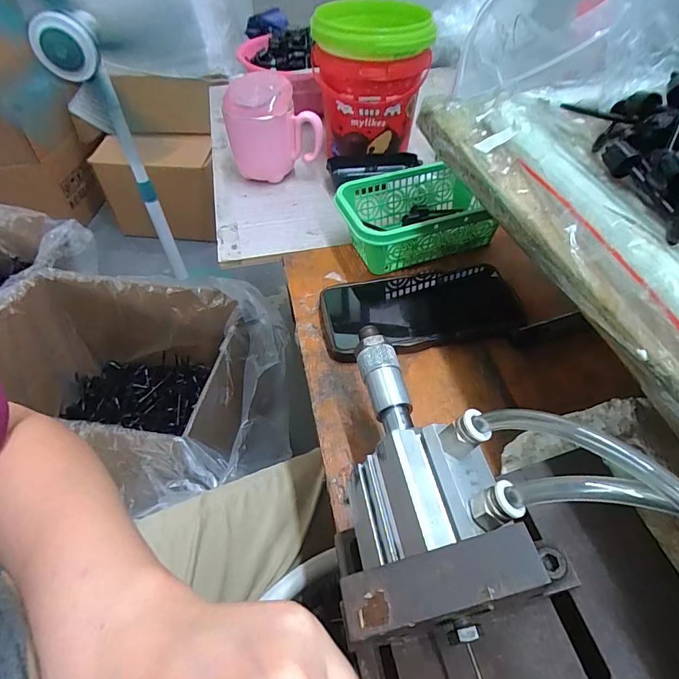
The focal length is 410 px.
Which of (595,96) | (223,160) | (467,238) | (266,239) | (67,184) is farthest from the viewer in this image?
(67,184)

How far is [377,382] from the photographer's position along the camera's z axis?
235mm

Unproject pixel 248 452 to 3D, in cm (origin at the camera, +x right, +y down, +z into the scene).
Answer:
(-11.6, 14.5, 53.6)

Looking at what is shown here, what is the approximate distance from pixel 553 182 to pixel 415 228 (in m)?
0.13

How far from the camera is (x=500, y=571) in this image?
140 millimetres

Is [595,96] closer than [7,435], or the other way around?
[7,435]

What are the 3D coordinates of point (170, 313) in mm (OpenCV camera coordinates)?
(-333, -51, 822)

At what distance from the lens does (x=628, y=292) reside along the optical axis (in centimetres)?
17.2

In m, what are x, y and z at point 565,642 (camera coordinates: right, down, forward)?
(0.096, 0.128, 0.177)

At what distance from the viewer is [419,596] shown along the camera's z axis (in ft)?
0.47

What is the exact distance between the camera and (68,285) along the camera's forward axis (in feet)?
2.67

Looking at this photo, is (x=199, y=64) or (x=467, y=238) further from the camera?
(x=199, y=64)

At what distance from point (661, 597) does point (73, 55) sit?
1.06 metres

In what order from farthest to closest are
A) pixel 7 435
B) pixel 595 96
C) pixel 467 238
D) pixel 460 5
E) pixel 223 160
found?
pixel 460 5, pixel 223 160, pixel 467 238, pixel 595 96, pixel 7 435

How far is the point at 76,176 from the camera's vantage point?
5.095 feet

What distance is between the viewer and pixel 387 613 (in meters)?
0.14

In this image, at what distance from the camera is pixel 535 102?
0.28 metres

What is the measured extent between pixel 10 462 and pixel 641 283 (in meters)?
0.33

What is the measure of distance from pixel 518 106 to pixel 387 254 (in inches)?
5.80

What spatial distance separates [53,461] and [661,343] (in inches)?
12.05

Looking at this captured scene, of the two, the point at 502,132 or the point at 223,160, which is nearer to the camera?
the point at 502,132

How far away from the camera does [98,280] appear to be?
814 mm

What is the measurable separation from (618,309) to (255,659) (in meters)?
0.19
